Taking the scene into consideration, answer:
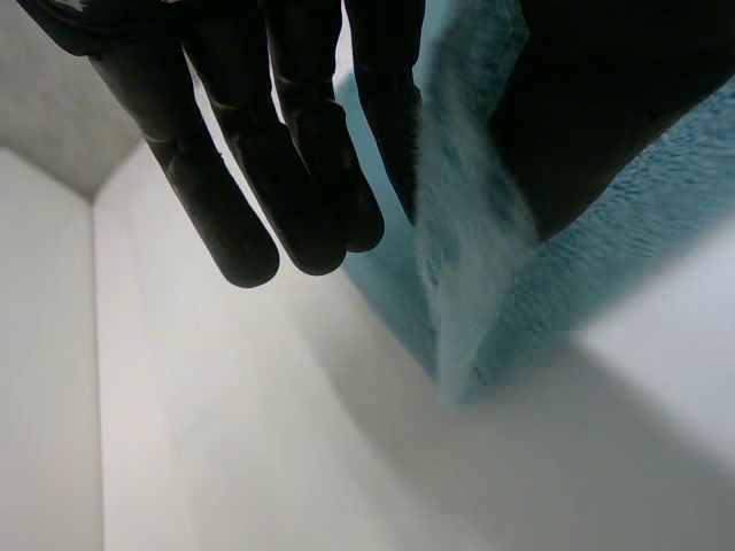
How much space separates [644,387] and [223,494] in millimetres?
205

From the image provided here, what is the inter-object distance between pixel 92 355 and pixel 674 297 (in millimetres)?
442

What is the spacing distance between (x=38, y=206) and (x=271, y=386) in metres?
0.47

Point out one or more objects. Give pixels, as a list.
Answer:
- towel (472, 264)

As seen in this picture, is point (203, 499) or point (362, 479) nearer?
point (362, 479)

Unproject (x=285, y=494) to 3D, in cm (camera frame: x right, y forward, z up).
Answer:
(-3.9, 21.2, -10.2)

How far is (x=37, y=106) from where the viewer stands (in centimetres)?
58.2

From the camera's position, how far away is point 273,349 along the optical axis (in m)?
0.27

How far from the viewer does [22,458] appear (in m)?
0.29

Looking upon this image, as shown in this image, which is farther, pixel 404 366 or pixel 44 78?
pixel 44 78

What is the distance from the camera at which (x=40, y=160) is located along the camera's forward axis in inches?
24.15

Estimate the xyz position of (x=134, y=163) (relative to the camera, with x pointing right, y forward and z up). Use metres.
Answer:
(-0.330, 0.632, 0.164)

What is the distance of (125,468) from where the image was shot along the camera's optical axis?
0.30 meters

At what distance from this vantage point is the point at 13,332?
0.36m

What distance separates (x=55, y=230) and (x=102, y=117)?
19.1 centimetres

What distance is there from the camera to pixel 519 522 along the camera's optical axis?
15.3cm

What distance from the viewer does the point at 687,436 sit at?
0.454ft

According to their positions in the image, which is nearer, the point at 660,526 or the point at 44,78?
the point at 660,526
